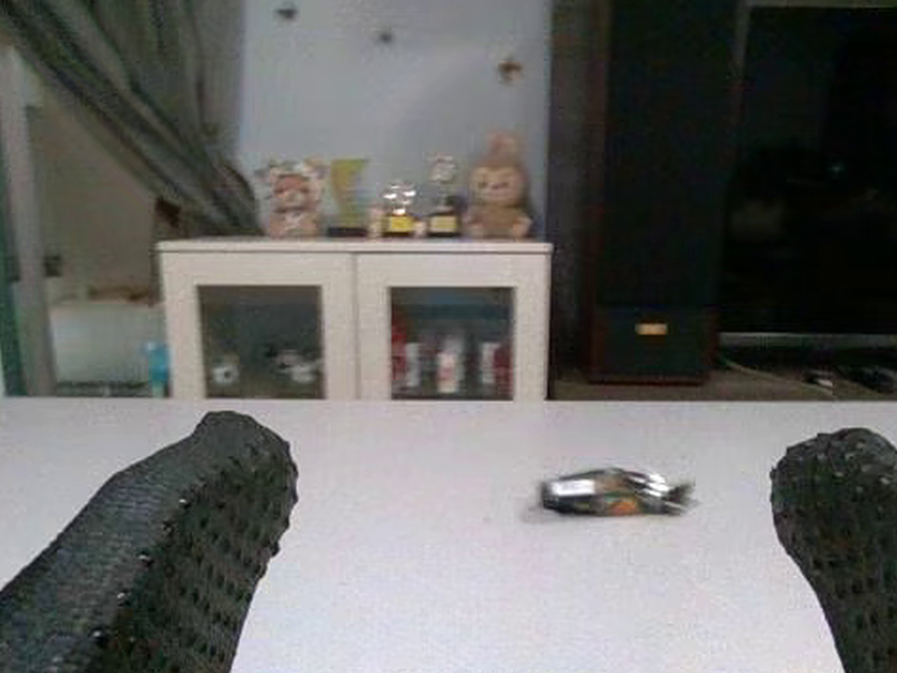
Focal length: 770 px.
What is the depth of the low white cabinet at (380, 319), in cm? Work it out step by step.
Real size ≈ 66.8 cm
Edges: (165, 318), (549, 321)
Size in the image = √((549 − 165)² + (321 − 318)²) = 384 px
Distance from the camera = focal length × real size ÷ size in the image = 770 × 66.8 ÷ 384 = 133.9 cm
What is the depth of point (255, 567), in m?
0.094
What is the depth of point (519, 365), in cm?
136.5
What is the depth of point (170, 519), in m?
0.072
